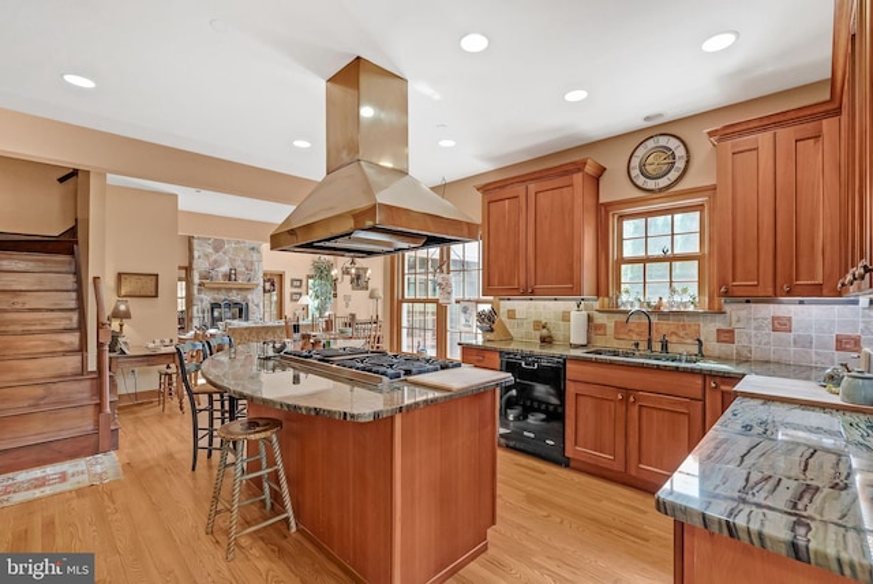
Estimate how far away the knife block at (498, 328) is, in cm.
412.9
